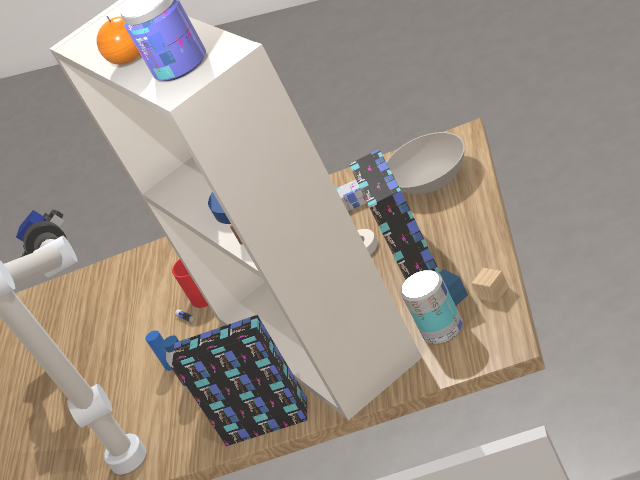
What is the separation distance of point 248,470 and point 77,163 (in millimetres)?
2164

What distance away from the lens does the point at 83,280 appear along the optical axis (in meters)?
2.886

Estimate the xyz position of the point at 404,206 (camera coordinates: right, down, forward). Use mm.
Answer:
(147, -58, 2299)

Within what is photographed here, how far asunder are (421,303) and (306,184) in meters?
0.326

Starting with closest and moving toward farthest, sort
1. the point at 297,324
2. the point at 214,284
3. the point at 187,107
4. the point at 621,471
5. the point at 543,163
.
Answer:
the point at 187,107 → the point at 297,324 → the point at 214,284 → the point at 621,471 → the point at 543,163

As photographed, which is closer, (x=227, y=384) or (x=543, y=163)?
(x=227, y=384)

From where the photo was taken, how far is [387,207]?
2293 millimetres

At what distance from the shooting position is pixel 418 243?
92.34 inches

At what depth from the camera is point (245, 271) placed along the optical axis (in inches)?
99.75

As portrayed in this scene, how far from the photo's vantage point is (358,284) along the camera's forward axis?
6.933 ft

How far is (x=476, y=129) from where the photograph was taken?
106.49 inches

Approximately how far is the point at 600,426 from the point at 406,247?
0.996 metres

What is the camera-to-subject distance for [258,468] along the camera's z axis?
346.5 centimetres

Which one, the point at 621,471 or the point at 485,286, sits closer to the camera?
the point at 485,286

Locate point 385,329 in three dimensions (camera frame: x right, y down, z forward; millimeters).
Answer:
(108, 147, 2173)

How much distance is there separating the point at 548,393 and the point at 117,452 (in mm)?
1309

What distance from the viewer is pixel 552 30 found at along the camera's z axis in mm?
4555
